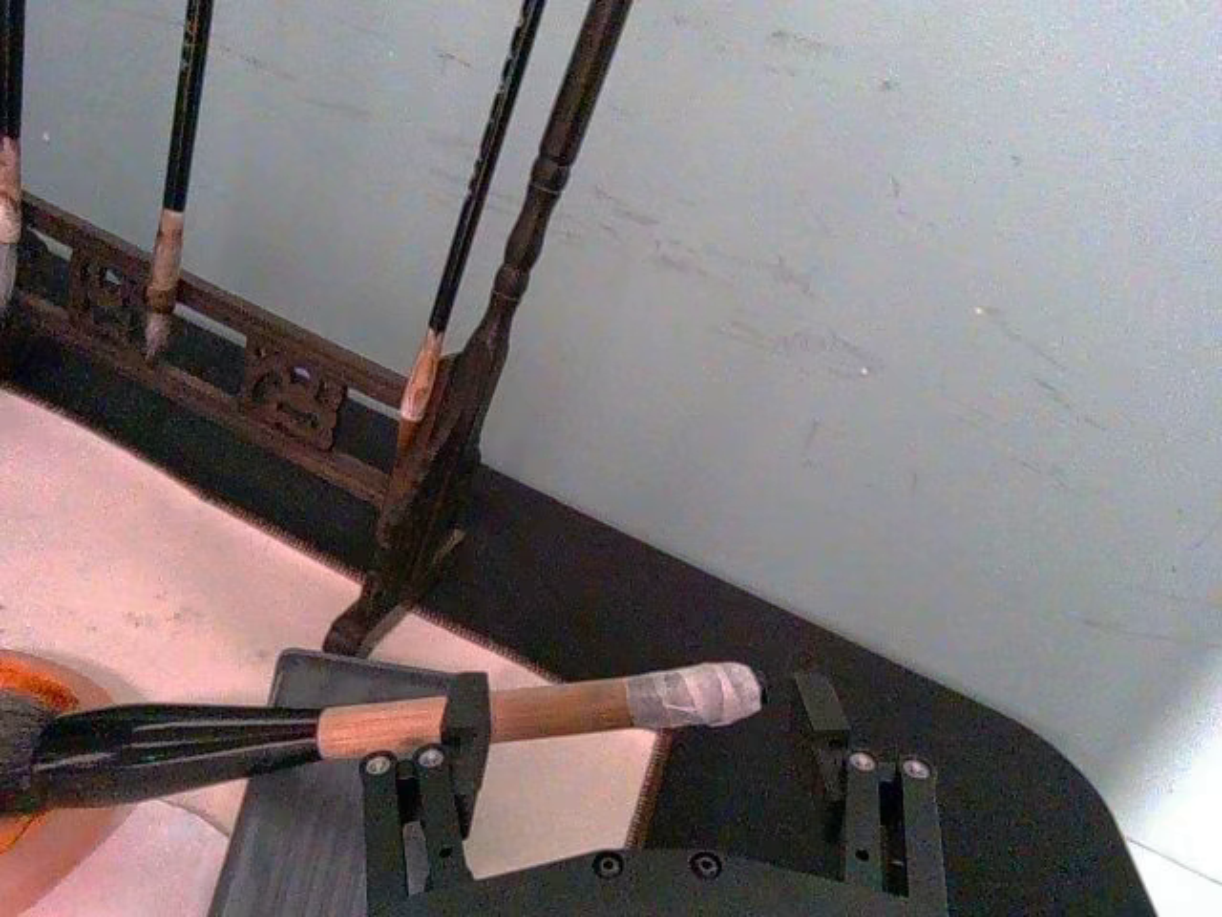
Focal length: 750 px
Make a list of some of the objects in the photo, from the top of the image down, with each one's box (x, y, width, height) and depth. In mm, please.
hanging thin paintbrush: [145, 0, 69, 361], 305 mm
hanging thin paintbrush: [397, 0, 149, 458], 289 mm
dark wooden brush rack: [0, 0, 630, 655], 321 mm
pink felt mat: [0, 388, 663, 495], 309 mm
orange bowl: [0, 650, 130, 263], 202 mm
dark gray rectangular tray: [210, 650, 241, 267], 200 mm

